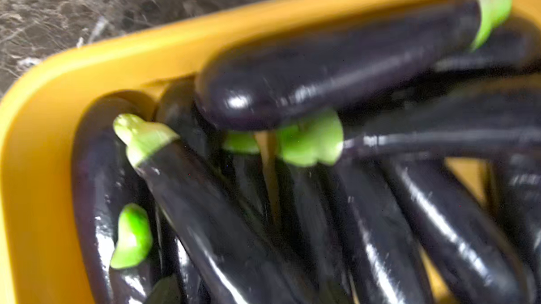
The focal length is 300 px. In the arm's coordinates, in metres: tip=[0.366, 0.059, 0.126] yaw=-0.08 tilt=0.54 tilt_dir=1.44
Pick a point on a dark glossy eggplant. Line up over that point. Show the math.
Dark glossy eggplant: at (379, 244)
Going straight down, the gripper lands at: (241, 259)
Offset right in the picture ≈ 0.076 m
Offset up in the picture ≈ -0.006 m, ignoring height (the point only appears above the landing spot because of the viewpoint)
Picture right, in the arm's axes = (cos(yaw), sin(yaw)) = (cos(-0.08), sin(-0.08)) = (0.997, -0.080)
Picture up, in the arm's axes = (-sin(yaw), cos(yaw)) = (0.080, 0.997)
Move = offset right × picture right + offset up × picture up = 0.076 × (0.997, -0.080) + (-0.006) × (0.080, 0.997) = (0.075, -0.012) m
Goal = tip + move = (0.366, 0.059) + (0.075, -0.012) = (0.441, 0.047) m
Length of the move = √(0.075² + (-0.012)²) = 0.076 m
Lined up before the move (within 0.02 m)? 0.076 ≥ 0.02, so no
